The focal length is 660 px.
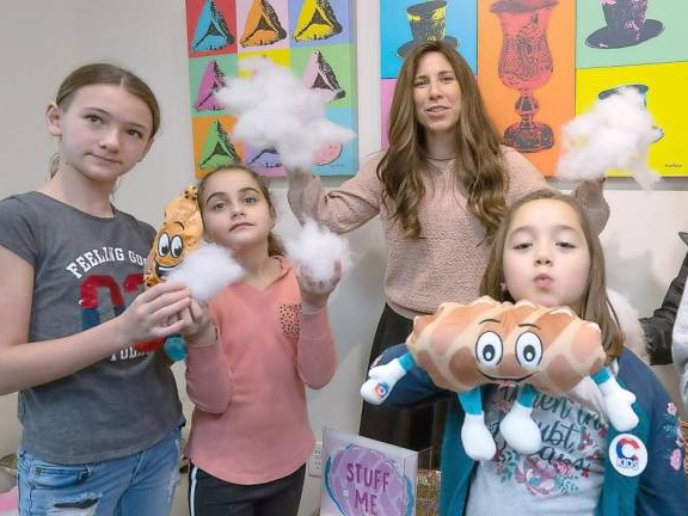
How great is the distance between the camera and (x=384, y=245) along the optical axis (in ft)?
6.81

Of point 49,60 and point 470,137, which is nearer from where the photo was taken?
point 470,137

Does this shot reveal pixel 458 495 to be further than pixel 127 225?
No

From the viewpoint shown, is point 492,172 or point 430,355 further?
point 492,172

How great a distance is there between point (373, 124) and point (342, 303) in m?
0.58

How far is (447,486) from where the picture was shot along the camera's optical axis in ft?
3.37

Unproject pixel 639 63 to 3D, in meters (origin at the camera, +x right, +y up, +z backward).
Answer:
(0.76, 0.50, -1.72)

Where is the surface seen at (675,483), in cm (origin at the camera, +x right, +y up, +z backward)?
(47, -32, -95)

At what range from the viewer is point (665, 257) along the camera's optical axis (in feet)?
5.86

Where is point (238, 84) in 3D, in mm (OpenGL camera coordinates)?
(-209, 344, -1308)

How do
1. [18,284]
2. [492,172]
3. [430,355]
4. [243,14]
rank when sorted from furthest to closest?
[243,14], [492,172], [18,284], [430,355]

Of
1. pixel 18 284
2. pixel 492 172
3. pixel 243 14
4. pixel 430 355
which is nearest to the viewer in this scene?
pixel 430 355

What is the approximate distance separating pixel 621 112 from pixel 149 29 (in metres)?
1.69

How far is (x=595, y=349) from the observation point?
0.83 m

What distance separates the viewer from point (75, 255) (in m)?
1.12

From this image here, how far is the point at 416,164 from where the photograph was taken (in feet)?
5.64

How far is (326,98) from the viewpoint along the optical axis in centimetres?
201

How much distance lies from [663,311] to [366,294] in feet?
2.81

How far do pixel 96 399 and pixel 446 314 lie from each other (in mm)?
639

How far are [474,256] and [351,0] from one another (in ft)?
2.97

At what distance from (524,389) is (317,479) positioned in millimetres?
1524

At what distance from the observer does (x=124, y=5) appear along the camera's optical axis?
2.39 metres

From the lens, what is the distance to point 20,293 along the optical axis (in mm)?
1066
